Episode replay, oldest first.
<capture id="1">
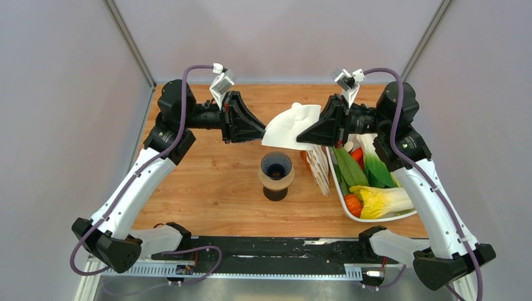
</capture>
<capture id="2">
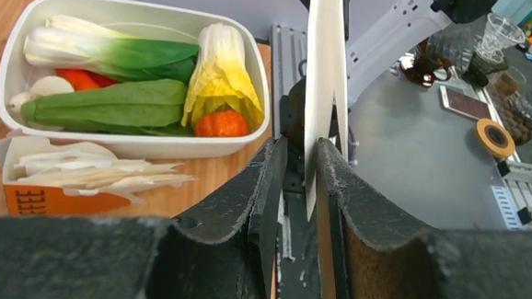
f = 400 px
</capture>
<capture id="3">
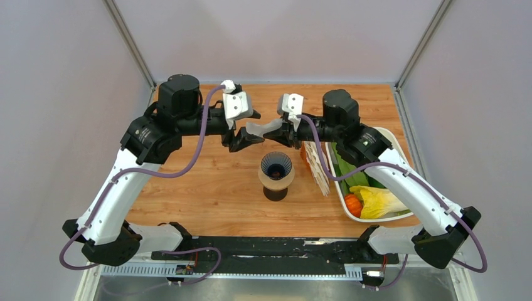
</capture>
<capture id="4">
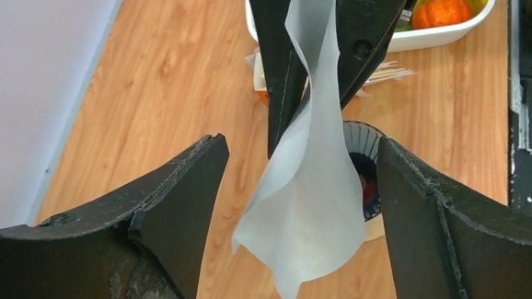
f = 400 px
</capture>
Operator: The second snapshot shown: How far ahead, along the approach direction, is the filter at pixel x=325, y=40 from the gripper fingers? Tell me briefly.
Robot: Approx. 0.031m.
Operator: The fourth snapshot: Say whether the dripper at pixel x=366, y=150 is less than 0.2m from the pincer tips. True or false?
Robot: False.
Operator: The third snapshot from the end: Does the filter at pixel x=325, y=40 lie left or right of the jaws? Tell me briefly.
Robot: Right, no doubt.
